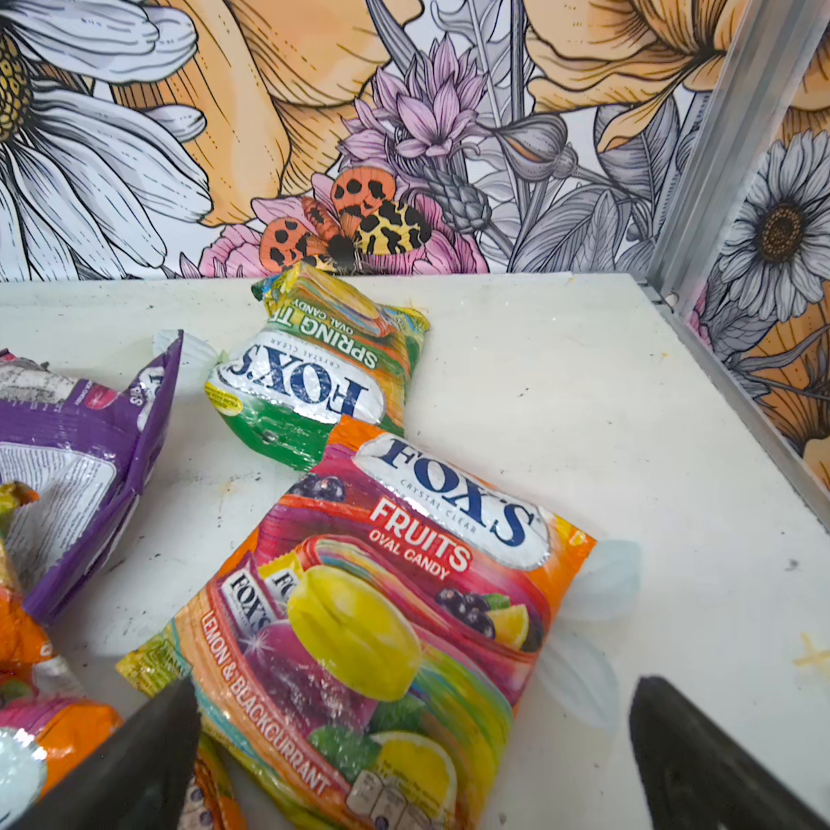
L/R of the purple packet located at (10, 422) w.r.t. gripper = Left
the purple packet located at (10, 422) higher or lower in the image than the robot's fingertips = Higher
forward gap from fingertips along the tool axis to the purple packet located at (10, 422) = 0.127 meters
